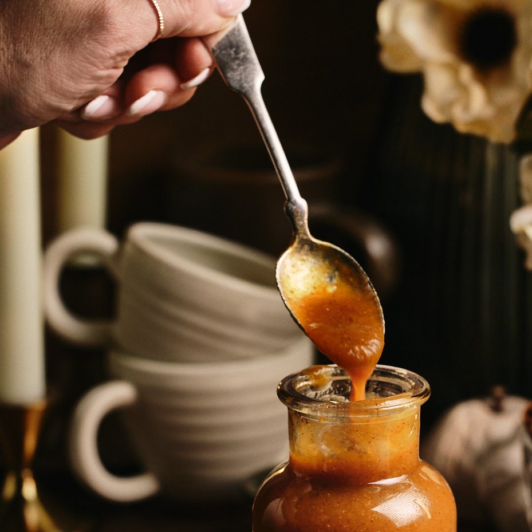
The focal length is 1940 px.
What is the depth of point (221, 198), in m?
0.90
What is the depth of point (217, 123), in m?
0.98
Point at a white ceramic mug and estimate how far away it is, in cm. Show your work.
Location: (175, 295)
Edges: (46, 274), (288, 315)
Size in the image = sqrt((288 - 46)^2 + (315 - 274)^2) = 245 px
Actual size: about 10.7 cm
Distance = focal length * actual size / size in the image = 1940 * 10.7 / 245 = 84.7 cm
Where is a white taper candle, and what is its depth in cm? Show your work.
Location: (82, 181)
Edges: (79, 137), (81, 225)
Size in the image = sqrt((81 - 79)^2 + (225 - 137)^2) = 88 px
Actual size: about 4.1 cm
Distance = focal length * actual size / size in the image = 1940 * 4.1 / 88 = 90.4 cm
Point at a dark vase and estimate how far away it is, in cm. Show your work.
Location: (464, 261)
Edges: (389, 79), (516, 391)
Size in the image = sqrt((516 - 389)^2 + (391 - 79)^2) = 337 px
Actual size: about 15.6 cm
Distance = focal length * actual size / size in the image = 1940 * 15.6 / 337 = 89.8 cm
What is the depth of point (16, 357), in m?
0.83
